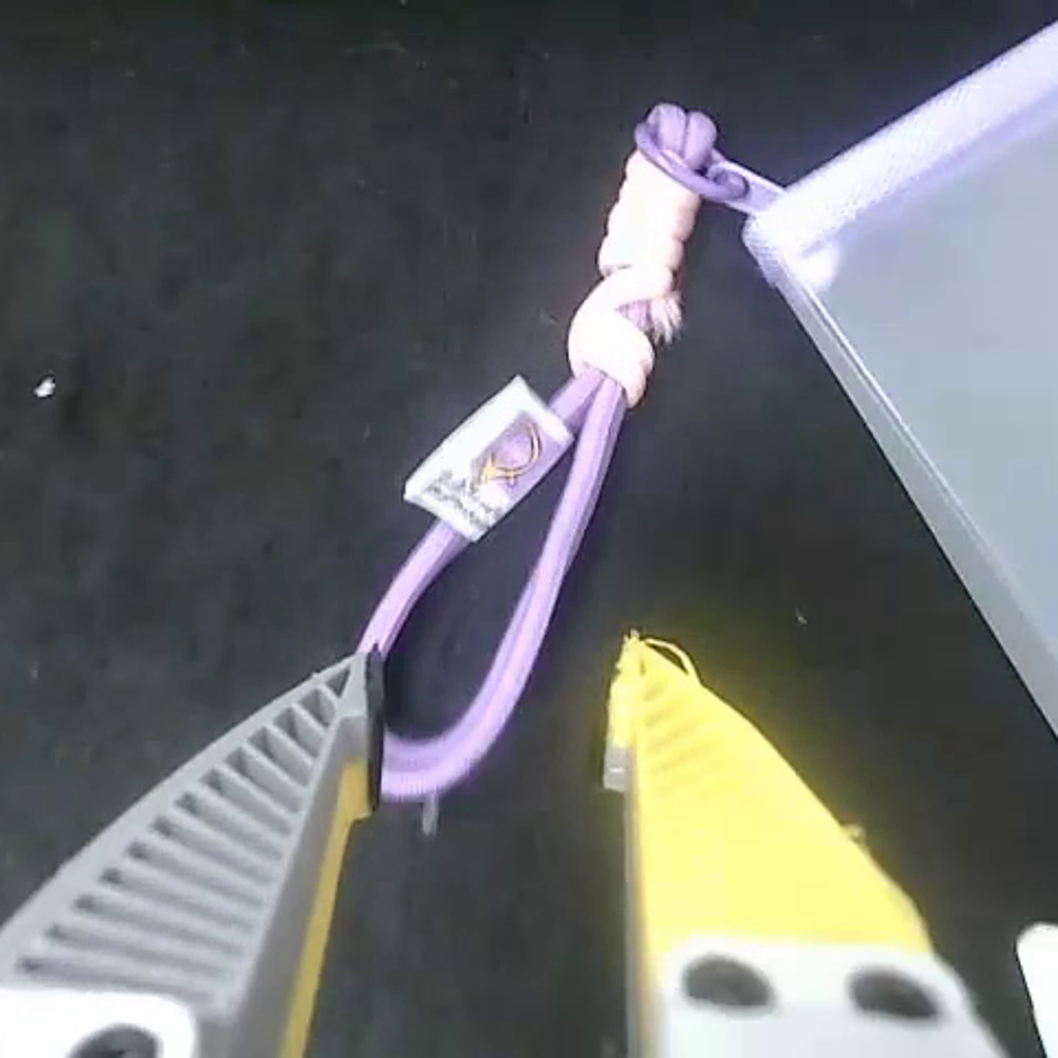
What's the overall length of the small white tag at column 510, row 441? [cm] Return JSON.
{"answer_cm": 3.1}
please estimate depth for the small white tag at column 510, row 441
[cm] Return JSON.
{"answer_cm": 19.7}
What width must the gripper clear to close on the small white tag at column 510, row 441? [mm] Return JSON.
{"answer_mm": 19}
